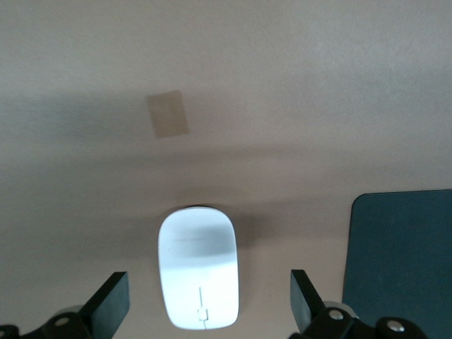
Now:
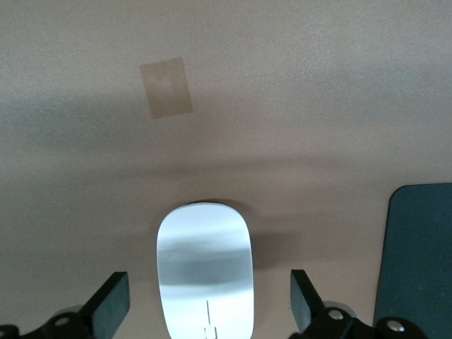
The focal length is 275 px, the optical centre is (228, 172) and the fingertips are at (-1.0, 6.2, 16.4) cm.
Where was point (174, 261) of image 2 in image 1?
[173, 255]
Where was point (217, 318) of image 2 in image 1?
[209, 301]
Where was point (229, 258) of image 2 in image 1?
[219, 253]
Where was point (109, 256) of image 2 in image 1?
[112, 243]
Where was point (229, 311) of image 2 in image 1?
[218, 296]
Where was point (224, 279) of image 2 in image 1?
[215, 271]
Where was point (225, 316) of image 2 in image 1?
[215, 299]
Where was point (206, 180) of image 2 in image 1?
[200, 188]
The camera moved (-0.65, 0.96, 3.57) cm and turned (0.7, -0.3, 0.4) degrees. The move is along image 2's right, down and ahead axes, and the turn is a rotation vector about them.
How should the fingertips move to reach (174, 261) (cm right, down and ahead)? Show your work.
Match in image 1: (173, 255)
Lens distortion: small
With the camera's turn undone = (173, 255) rotated by (-0.7, 0.3, -0.4) degrees = (175, 259)
Parallax in y = 259 - 261 = -2 px, too small to triangulate
Depth by eye: about 16.8 cm
Right of the camera = (x - centre x) * depth / focal length = (174 - 228) * 16.8 / 275 = -3.3 cm
Down from the camera = (y - centre y) * depth / focal length = (261 - 172) * 16.8 / 275 = 5.4 cm
Offset = (right, down, depth) - fingertips = (-3.3, 5.4, 16.8) - (-1.0, 6.2, 16.4) = (-2.3, -0.8, 0.4) cm
Between the fingers? maybe
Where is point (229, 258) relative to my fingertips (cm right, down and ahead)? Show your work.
Match in image 1: (219, 253)
Lens distortion: small
With the camera's turn undone = (219, 253) rotated by (-0.7, 0.3, -0.4) degrees = (221, 257)
Parallax in x = 221 - 229 = -8 px, too small to triangulate
Depth by eye: about 17.0 cm
Right of the camera = (x - centre x) * depth / focal length = (229 - 228) * 17.0 / 275 = 0.1 cm
Down from the camera = (y - centre y) * depth / focal length = (258 - 172) * 17.0 / 275 = 5.3 cm
Offset = (right, down, depth) - fingertips = (0.1, 5.3, 17.0) - (-1.0, 6.2, 16.4) = (1.1, -0.9, 0.6) cm
Between the fingers? maybe
